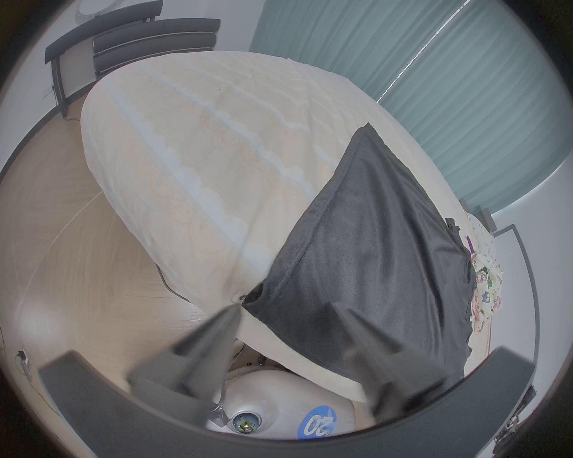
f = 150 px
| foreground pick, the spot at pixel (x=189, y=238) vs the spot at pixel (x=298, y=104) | spot at pixel (x=189, y=238) |
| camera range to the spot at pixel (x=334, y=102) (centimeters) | 30.8 |
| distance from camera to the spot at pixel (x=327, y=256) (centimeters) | 11.9 |
